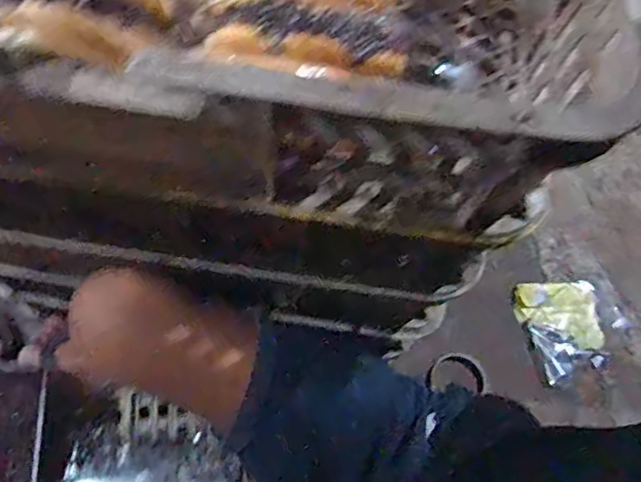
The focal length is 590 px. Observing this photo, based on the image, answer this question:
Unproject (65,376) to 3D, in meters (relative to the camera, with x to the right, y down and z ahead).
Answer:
(-0.274, 0.145, 0.623)

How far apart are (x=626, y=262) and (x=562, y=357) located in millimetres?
223

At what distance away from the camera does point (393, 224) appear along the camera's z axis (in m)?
0.404

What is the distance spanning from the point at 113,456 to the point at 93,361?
0.336ft

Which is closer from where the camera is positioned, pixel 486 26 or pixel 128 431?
pixel 486 26

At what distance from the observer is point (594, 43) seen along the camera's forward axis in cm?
33.9

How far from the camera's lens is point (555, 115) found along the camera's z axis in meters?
0.393

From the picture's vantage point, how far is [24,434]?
23.24 inches

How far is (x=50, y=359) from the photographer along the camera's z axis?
620 mm

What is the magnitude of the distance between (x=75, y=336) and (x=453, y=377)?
0.557 meters

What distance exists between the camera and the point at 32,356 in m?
0.615

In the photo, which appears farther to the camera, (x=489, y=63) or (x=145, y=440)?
(x=145, y=440)

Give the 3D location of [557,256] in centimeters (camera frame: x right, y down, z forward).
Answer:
(40.6, 2.6, 102.5)

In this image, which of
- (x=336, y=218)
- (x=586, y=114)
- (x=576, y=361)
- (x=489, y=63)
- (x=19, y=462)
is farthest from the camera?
(x=576, y=361)

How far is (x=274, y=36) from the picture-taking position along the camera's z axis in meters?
0.350

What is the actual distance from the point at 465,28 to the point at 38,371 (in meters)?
0.535

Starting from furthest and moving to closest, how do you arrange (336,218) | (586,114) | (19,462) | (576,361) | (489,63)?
(576,361)
(19,462)
(489,63)
(336,218)
(586,114)

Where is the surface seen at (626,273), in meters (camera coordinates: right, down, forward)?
(0.524, 0.056, 1.029)

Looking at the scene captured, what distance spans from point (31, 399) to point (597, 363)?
818mm

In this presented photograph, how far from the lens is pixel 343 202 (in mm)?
397

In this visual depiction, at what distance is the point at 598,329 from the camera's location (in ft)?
3.207

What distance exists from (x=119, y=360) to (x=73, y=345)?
5.2 cm
